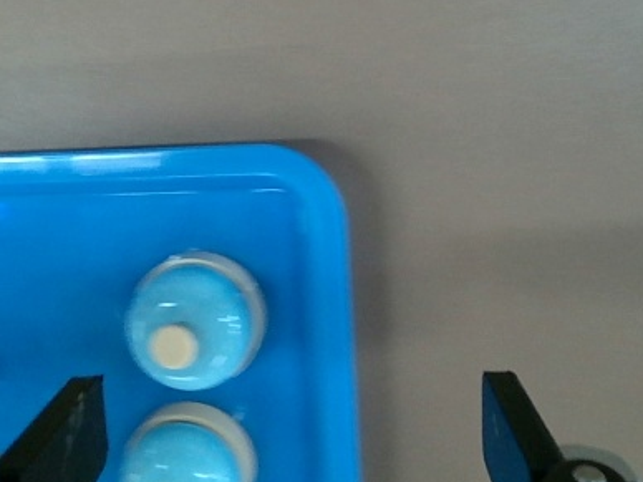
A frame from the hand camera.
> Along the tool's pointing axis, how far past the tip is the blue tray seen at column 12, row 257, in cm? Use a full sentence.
The forward distance from the fingertips along the gripper's pointing direction to the blue tray seen at column 12, row 257 is 16.9 cm.
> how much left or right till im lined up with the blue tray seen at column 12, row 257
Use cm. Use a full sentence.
The left-right offset of the blue tray seen at column 12, row 257 with respect to the end effector is 15.6 cm left.
